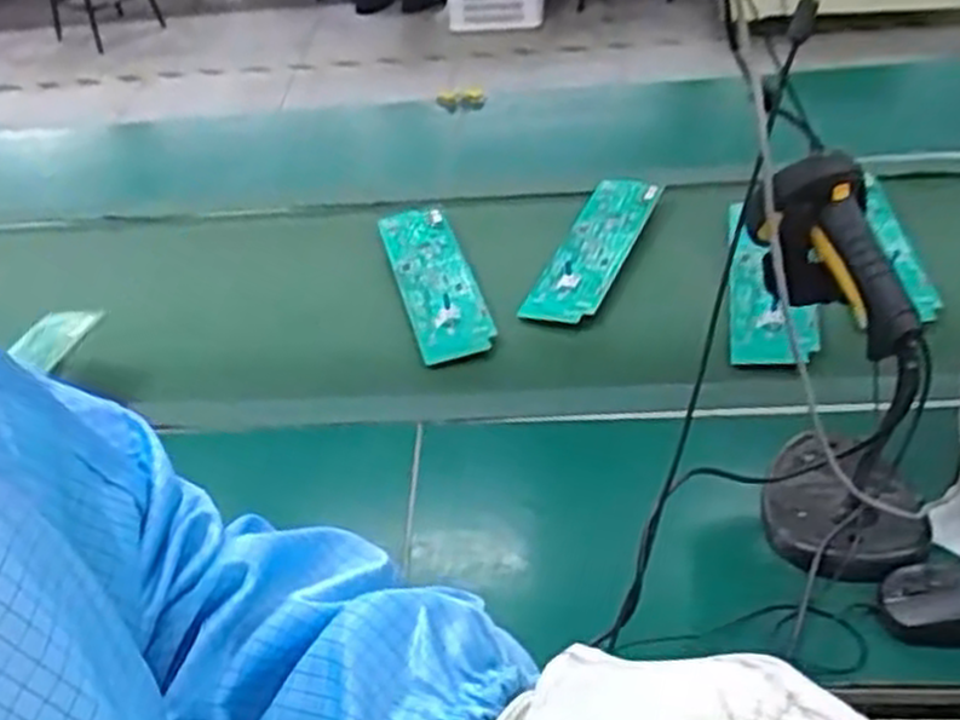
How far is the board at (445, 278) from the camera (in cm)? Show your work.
Endpoints: (412, 209), (463, 359)
Physical size ≈ 18.0 cm
Size in pixels = √((463 - 412)² + (359 - 209)²) = 158 px
Focal length ≈ 960 px
Depth = focal length · physical size / size in pixels = 960 · 18.0 / 158 = 109.4 cm
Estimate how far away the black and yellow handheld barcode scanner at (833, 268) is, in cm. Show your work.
Endpoints: (796, 160), (875, 362)
Physical size ≈ 15.6 cm
Size in pixels = √((875 - 796)² + (362 - 160)²) = 217 px
Depth = focal length · physical size / size in pixels = 960 · 15.6 / 217 = 69.0 cm
